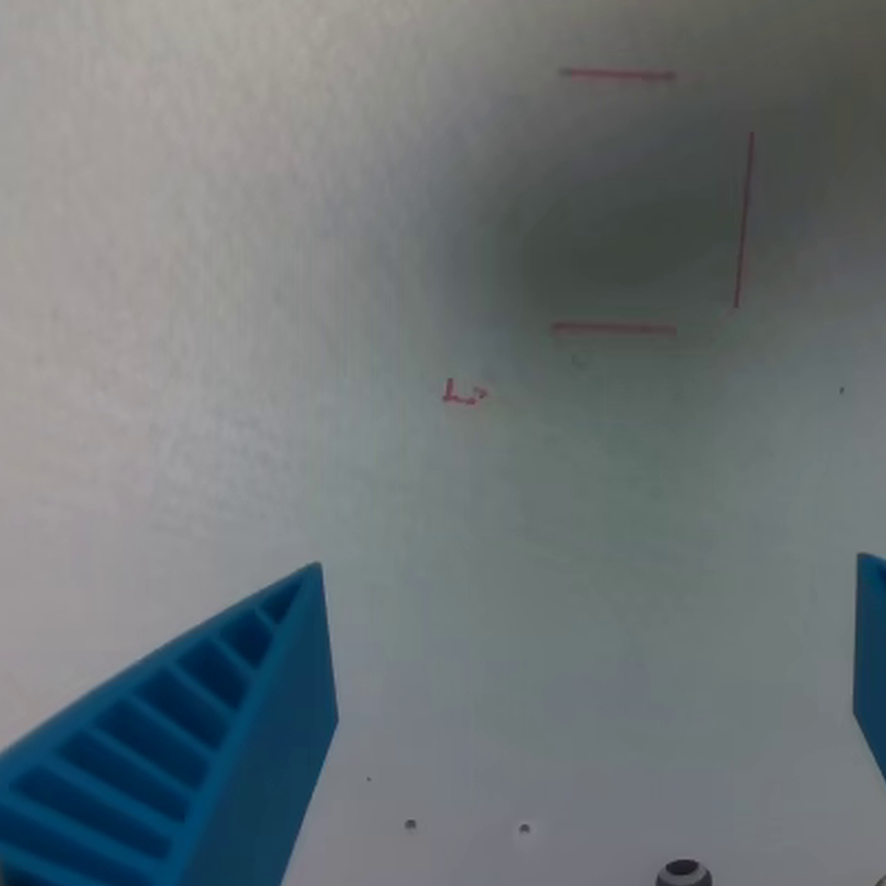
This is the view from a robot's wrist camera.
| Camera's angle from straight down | 21 degrees |
